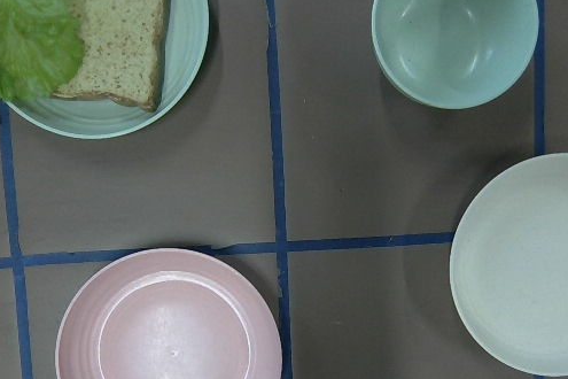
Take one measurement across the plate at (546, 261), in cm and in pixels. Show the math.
Actual size: about 19.9 cm
Edge pixels: (546, 155), (546, 374)
Size in the image = 374 - 155 = 219 px
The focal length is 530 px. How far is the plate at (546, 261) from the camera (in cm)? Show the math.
Depth = focal length * actual size / size in the image = 530 * 19.9 / 219 = 48.2 cm
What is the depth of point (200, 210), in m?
0.491
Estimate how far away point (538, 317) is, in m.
0.499
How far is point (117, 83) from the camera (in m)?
0.452
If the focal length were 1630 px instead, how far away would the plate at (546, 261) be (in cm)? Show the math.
Depth = focal length * actual size / size in the image = 1630 * 19.9 / 219 = 148.1 cm
